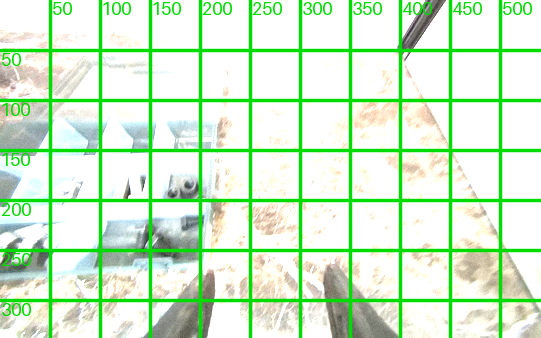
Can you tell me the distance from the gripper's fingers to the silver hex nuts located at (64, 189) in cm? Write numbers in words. thirty-four centimetres
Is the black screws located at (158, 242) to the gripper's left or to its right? left
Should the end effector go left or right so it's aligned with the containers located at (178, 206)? left
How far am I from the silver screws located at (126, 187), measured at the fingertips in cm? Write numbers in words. twenty-eight centimetres
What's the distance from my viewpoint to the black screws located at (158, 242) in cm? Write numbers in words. twenty-four centimetres
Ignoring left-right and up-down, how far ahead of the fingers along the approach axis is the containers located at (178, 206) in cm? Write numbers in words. thirteen centimetres
